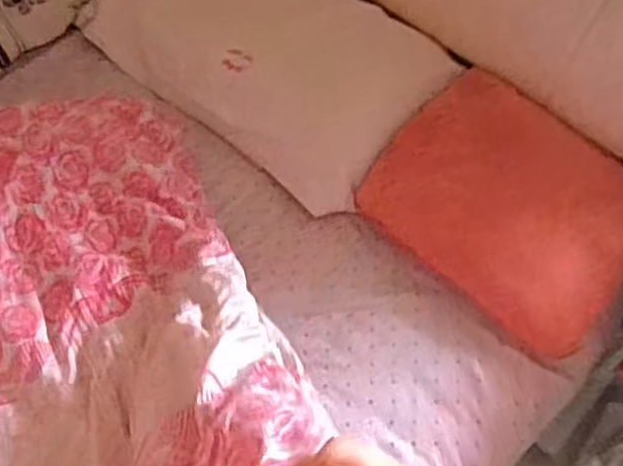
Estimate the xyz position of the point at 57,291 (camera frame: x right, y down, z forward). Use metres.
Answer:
(-0.338, 0.079, 0.958)

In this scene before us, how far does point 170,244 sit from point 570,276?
567 mm

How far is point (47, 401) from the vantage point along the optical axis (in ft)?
2.86

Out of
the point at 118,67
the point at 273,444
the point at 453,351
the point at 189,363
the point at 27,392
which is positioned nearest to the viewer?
the point at 273,444

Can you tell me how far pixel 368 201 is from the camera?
1141mm

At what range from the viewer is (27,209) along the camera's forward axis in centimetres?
101.8

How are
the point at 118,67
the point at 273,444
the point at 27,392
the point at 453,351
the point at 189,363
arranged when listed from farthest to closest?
1. the point at 118,67
2. the point at 453,351
3. the point at 27,392
4. the point at 189,363
5. the point at 273,444

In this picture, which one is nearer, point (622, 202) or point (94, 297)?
point (94, 297)

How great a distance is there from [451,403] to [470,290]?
0.17 meters

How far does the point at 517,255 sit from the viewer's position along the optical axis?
1086 millimetres

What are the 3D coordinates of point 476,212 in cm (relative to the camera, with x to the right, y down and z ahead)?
(24.4, -3.1, 110.8)

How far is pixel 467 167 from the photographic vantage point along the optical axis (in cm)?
112.6

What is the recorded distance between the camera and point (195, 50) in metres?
1.22

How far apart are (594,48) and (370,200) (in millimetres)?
392

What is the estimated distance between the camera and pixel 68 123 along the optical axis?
1080 millimetres

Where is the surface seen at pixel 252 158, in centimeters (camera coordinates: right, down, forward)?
(-9.6, -12.1, 118.1)

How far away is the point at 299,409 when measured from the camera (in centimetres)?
60.2

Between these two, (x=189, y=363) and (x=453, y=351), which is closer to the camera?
(x=189, y=363)

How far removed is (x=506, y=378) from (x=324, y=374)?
25.6 cm

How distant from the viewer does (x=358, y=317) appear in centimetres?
105.0

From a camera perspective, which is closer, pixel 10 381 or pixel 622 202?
pixel 10 381

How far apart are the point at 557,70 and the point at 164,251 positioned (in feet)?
2.16

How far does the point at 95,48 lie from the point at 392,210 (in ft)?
1.90
